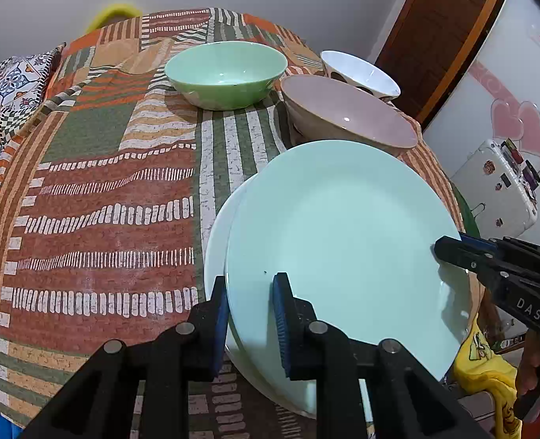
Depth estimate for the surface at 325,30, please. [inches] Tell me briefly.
About 56.1 inches from the camera.
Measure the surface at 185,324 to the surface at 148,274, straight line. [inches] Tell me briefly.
About 3.4 inches apart.
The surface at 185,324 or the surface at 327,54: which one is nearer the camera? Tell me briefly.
The surface at 185,324 is closest.
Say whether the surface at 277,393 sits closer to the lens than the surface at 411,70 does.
yes
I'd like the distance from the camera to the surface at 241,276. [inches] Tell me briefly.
Around 4.4 inches.
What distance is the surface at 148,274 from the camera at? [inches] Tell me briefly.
Roughly 5.8 inches from the viewpoint.
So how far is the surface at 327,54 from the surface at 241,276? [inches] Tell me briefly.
Best guess: 15.3 inches.
